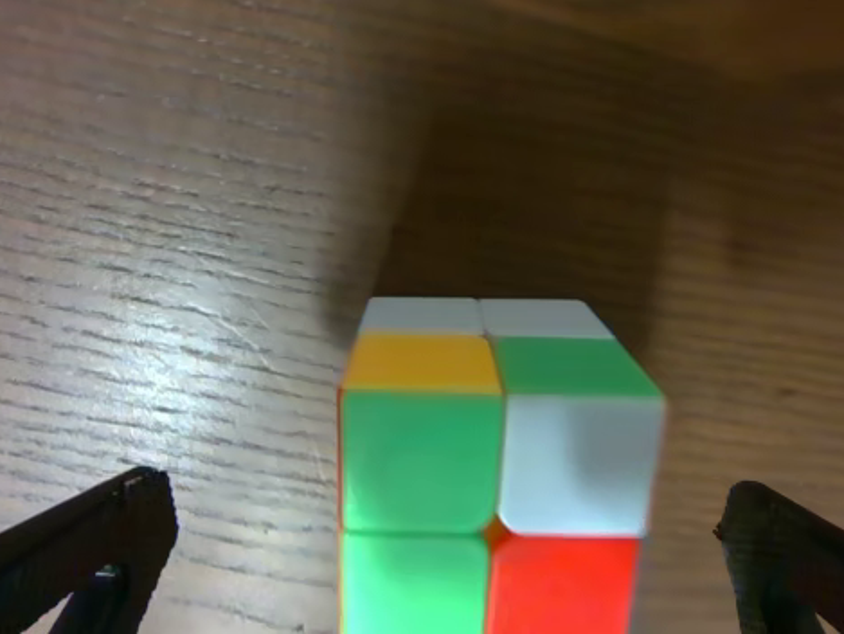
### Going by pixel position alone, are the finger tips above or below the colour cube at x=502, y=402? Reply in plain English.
In the frame, the finger tips are below the colour cube at x=502, y=402.

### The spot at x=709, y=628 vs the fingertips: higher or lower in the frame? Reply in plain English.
The spot at x=709, y=628 is lower in the frame.

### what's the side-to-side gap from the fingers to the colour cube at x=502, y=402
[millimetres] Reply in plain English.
About 9 mm right, I think.

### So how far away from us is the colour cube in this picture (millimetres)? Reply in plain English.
Looks like 87 mm.

